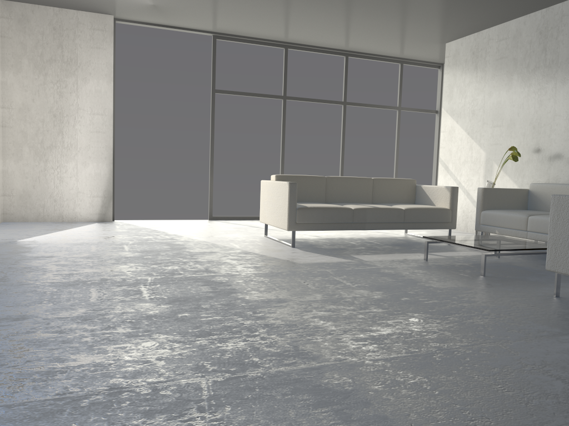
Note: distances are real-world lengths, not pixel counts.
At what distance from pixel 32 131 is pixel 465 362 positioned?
552 cm

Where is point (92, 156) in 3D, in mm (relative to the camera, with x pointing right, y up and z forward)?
(-2328, 691, 5975)

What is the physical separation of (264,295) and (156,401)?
50.9 inches

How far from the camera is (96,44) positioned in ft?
19.3

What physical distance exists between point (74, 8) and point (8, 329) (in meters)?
4.88

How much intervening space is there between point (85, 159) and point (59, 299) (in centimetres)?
389

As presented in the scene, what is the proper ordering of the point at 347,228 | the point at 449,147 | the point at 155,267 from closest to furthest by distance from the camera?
the point at 155,267 < the point at 347,228 < the point at 449,147

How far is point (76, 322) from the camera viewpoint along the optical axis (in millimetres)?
2091

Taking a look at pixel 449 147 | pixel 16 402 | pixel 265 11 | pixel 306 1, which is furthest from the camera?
pixel 449 147

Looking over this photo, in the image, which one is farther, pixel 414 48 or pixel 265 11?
pixel 414 48

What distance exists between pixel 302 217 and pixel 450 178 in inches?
118

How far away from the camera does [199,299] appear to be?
2.53 m

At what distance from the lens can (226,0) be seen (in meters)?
5.29

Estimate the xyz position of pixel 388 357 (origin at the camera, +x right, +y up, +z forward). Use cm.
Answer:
(38, -53, 180)

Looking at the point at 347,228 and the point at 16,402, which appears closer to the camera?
the point at 16,402

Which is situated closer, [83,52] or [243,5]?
[243,5]

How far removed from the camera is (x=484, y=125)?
19.7 feet

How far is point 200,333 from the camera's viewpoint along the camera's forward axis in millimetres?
2001

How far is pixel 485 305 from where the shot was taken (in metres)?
2.61

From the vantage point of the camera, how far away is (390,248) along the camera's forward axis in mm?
4585

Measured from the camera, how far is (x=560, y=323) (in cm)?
232

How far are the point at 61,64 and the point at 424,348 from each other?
5468 mm

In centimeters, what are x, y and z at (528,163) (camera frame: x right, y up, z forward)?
(267, 54, 539)
